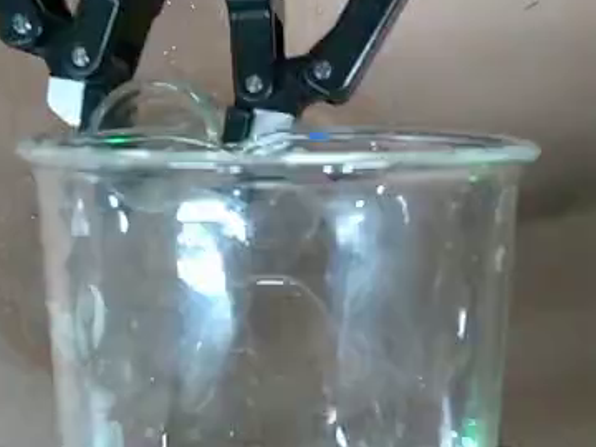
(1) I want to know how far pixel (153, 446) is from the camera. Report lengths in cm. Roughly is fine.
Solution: 17 centimetres.
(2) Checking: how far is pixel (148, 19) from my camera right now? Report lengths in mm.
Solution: 180 millimetres.
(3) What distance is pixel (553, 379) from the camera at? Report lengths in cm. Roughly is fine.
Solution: 37 centimetres.
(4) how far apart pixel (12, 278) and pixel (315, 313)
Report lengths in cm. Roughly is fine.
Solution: 21 centimetres.
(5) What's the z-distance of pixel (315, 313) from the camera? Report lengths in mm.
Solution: 192 millimetres.
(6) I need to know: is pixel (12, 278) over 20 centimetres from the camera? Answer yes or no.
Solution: Yes.
